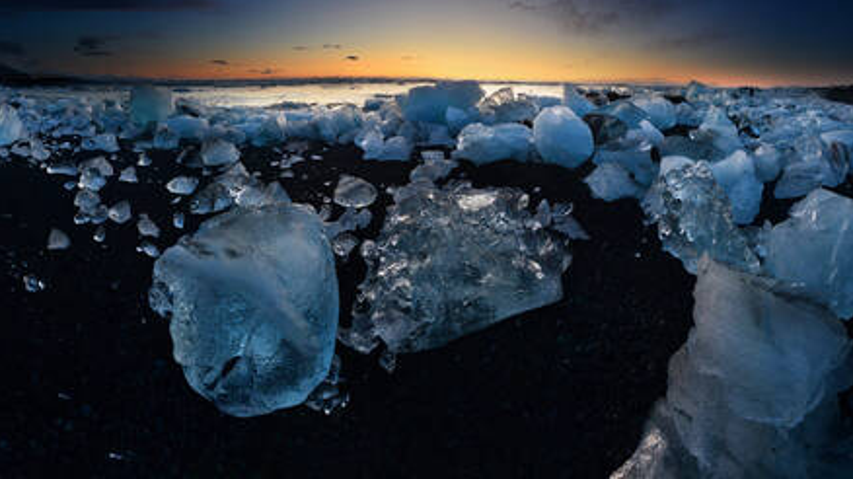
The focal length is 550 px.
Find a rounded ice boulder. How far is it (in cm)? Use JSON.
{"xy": [252, 306], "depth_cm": 168.9}
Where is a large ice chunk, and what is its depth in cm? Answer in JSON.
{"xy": [454, 267], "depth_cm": 182.2}
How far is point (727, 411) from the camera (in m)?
1.566
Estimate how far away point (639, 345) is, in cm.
170.2
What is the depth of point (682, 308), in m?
1.772
